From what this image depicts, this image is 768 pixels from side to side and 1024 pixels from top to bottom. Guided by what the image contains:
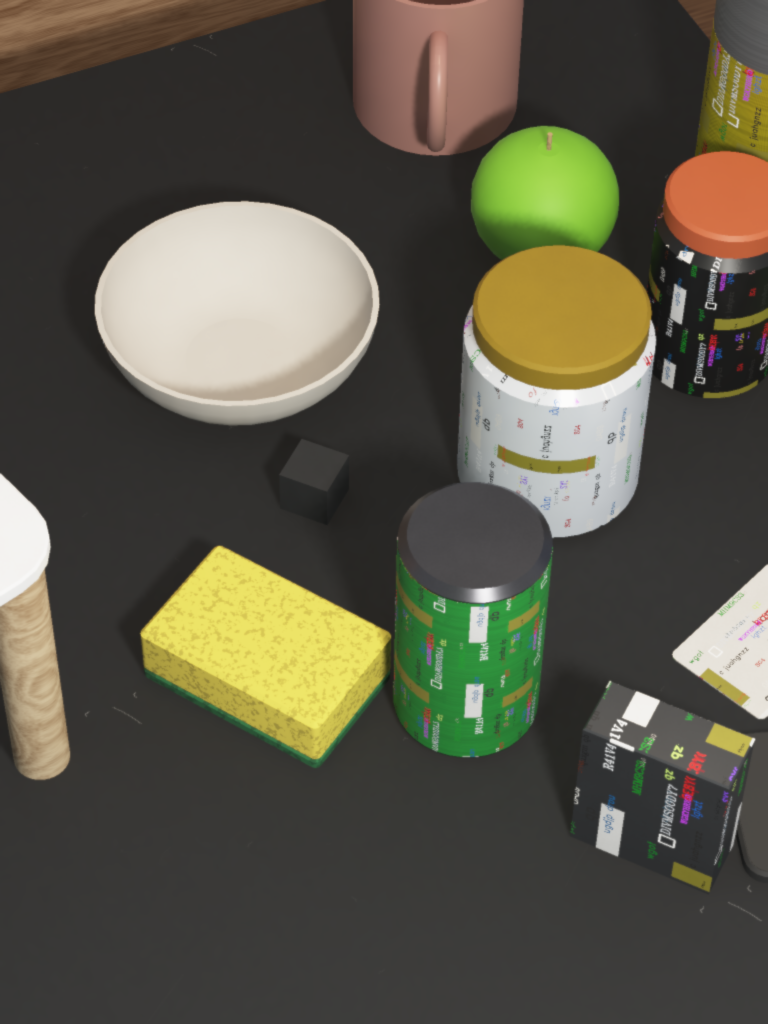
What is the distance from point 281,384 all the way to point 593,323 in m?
0.197

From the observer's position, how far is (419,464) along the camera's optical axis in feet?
4.317

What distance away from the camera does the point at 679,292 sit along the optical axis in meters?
1.292

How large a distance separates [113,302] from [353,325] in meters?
0.121

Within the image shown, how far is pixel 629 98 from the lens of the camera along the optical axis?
58.65 inches

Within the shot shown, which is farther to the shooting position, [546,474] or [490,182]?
[490,182]

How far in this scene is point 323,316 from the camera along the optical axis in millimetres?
1364

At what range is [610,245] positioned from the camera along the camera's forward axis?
1.415m

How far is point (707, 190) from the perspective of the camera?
1277 millimetres

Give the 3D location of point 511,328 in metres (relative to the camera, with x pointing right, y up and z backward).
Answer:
(0.058, 0.083, -1.211)

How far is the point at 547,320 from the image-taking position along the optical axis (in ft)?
3.984

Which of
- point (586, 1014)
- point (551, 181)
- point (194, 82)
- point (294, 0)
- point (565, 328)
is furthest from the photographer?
point (294, 0)

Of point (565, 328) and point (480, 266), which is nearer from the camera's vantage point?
point (565, 328)

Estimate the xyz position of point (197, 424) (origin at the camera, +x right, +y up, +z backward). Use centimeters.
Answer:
(-9.3, 4.4, -133.1)

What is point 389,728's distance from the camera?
47.82 inches

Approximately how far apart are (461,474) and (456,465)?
0.87 inches

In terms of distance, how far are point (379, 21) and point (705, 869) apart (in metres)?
0.504

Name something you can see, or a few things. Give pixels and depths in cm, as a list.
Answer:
- box (660,786): 111.8 cm
- jar (711,276): 127.4 cm
